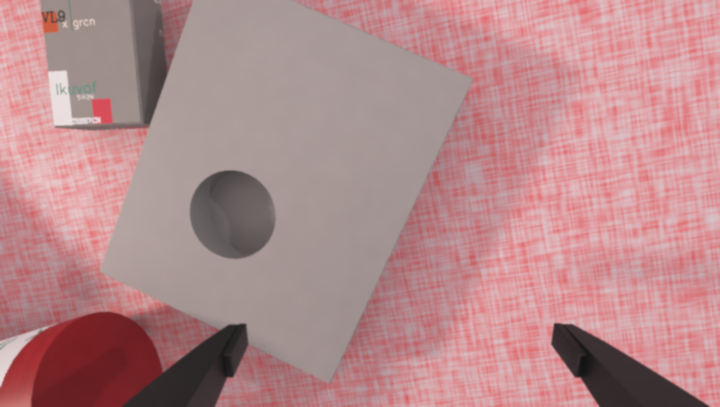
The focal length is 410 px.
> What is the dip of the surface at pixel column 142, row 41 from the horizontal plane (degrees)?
90 deg
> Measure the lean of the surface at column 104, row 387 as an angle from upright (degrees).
0 deg
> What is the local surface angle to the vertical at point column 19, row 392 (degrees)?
57 deg
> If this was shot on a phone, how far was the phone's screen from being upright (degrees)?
81 deg
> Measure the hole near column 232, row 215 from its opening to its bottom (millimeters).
17 mm
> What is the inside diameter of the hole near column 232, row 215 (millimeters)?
36 mm
